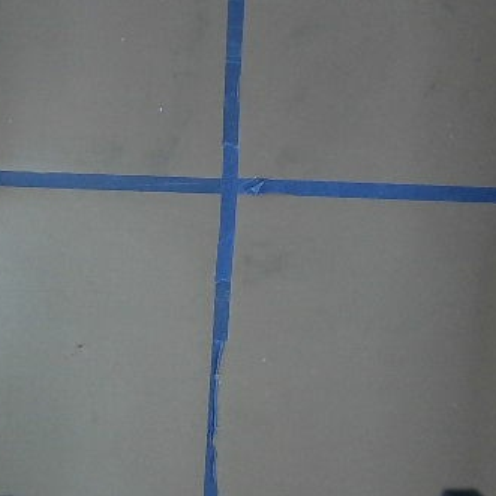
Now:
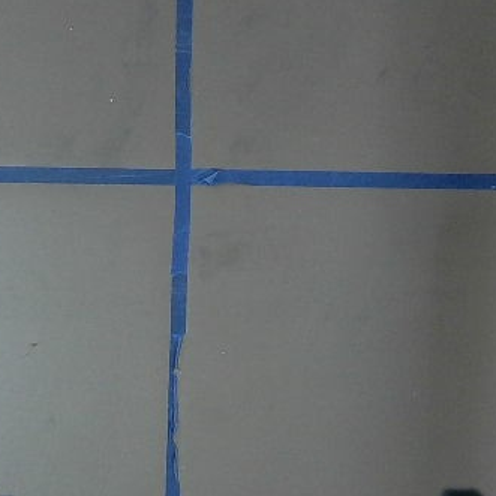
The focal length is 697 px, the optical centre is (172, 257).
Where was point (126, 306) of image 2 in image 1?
[170, 311]
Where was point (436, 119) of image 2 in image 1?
[485, 132]
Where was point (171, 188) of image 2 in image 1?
[217, 196]
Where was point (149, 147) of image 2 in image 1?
[196, 156]
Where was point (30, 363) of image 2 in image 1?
[76, 364]
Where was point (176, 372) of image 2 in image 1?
[217, 376]
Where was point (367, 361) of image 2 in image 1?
[408, 372]
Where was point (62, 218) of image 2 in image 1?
[109, 223]
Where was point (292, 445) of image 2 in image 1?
[330, 452]
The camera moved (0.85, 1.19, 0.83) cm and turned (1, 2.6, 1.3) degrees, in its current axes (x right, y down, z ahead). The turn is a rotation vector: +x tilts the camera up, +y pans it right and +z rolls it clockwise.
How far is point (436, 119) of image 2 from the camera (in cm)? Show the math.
Same point in image 1: (485, 132)
Lens distortion: small
Corrected for the turn = (485, 132) rotated by (-1, -2.6, -1.3) degrees = (444, 140)
Disparity in y = 140 - 119 = 21 px
Pixels from centre = 140 - 257 = -117 px
Depth = (focal length · move down - pixels from centre · move ahead) / disparity = (697 · 1.19 - (-117) · 0.83) / 21 = (829.43 - (-97.11)) / 21 = 926.54 / 21 = 44.1 cm
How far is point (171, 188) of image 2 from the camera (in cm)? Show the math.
Same point in image 1: (217, 196)
Lens distortion: small
Corrected for the turn = (217, 196) rotated by (-1, -2.6, -1.3) degrees = (184, 208)
Disparity in y = 208 - 188 = 20 px
Pixels from centre = 208 - 257 = -49 px
Depth = (focal length · move down - pixels from centre · move ahead) / disparity = (697 · 1.19 - (-49) · 0.83) / 20 = (829.43 - (-40.67)) / 20 = 870.1 / 20 = 43.5 cm
